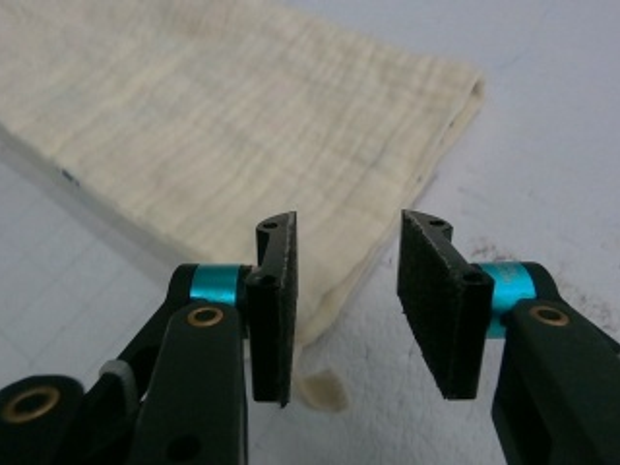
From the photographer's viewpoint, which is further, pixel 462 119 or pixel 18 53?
pixel 18 53

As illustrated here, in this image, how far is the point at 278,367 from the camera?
0.074 meters

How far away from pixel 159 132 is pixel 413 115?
0.115 metres

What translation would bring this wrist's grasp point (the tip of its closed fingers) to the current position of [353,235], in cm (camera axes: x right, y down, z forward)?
(0.8, -0.5, 4.3)

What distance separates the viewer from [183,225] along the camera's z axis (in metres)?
0.162

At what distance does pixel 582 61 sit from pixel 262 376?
21.5 centimetres

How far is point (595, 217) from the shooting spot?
0.502ft

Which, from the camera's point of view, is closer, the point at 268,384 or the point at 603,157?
the point at 268,384

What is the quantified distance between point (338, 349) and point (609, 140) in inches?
5.58

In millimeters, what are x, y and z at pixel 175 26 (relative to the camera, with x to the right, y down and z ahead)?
(-77, -118, 238)

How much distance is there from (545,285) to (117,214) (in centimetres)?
15.2

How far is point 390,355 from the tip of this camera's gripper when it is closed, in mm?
41

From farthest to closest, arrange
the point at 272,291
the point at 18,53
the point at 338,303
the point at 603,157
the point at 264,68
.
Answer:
the point at 18,53, the point at 264,68, the point at 603,157, the point at 338,303, the point at 272,291

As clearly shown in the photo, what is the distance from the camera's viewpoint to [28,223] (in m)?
0.168

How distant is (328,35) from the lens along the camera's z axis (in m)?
0.206

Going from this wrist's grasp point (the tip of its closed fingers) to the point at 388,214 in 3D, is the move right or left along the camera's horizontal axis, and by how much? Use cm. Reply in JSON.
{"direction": "right", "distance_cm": 2.2}

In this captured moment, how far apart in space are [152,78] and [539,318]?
21.0 centimetres

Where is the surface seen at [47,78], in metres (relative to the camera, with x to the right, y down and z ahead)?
(-0.140, -0.082, 0.221)

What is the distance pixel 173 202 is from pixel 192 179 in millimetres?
14

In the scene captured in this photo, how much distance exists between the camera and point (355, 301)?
141 mm

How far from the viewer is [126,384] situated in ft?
0.205

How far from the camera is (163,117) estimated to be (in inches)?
7.78

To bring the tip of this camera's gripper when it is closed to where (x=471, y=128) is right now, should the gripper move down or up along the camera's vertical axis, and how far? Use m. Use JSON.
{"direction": "up", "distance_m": 0.051}

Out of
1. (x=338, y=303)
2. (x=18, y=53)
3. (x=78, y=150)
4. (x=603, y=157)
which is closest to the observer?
(x=338, y=303)

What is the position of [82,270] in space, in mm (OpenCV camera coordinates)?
(-84, 14, 155)

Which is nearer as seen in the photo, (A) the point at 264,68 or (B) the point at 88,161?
(B) the point at 88,161

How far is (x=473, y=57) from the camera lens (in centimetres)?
20.7
